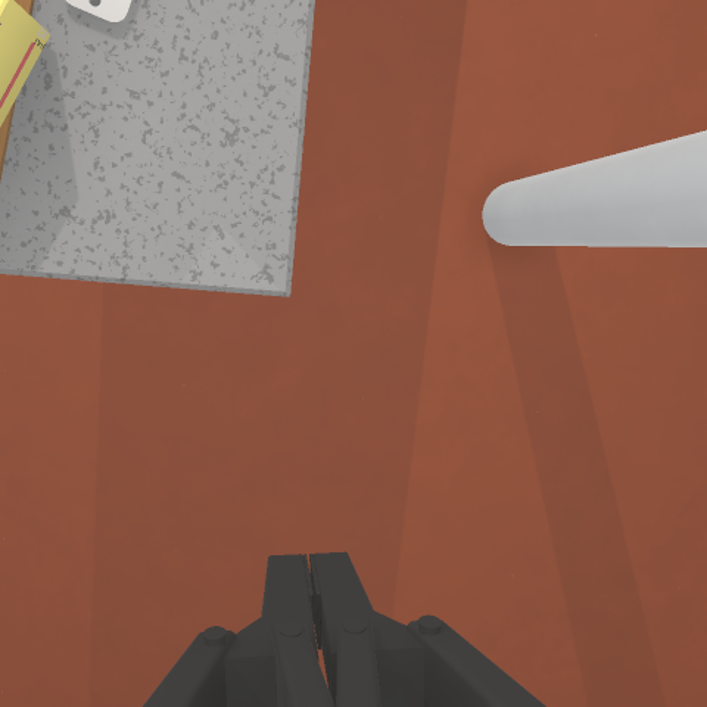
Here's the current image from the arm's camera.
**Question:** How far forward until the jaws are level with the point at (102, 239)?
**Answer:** 7.2 centimetres

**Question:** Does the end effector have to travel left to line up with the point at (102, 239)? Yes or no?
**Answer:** Yes

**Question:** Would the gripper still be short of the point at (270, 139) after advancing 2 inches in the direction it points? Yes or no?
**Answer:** Yes

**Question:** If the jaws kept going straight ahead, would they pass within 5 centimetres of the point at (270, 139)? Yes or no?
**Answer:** No

